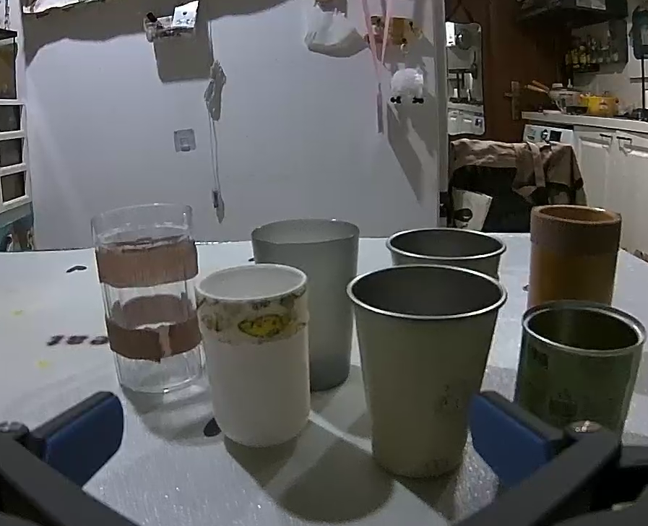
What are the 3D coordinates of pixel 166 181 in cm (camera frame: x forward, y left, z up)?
(130.1, 39.4, 20.5)

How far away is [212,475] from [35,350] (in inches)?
9.65

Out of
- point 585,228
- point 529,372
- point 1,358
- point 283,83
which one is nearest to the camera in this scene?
point 529,372

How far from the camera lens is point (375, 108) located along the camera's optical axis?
49.68 inches

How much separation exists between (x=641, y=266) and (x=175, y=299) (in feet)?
1.87

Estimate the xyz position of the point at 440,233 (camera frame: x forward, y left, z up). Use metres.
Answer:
(0.380, -0.083, 0.021)

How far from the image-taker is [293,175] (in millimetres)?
1305

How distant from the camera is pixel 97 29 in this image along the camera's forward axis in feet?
3.87

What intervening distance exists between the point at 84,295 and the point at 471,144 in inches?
42.91

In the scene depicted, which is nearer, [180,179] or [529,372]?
[529,372]

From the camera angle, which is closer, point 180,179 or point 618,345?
point 618,345

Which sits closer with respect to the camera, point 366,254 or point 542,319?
point 542,319

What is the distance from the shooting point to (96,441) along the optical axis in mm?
108

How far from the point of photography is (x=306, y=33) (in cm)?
120.7

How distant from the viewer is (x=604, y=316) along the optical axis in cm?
27.5

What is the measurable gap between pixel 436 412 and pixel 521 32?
349.2 cm

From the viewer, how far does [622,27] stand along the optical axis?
2.44 m

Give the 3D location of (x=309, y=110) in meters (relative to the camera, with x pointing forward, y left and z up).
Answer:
(1.262, 0.033, 0.366)

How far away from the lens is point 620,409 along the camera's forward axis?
240 millimetres

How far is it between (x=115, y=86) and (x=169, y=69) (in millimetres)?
148

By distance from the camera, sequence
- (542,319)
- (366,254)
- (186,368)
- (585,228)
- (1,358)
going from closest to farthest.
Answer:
(542,319) < (585,228) < (186,368) < (1,358) < (366,254)

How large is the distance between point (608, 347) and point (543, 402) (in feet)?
0.19

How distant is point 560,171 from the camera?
1375 millimetres
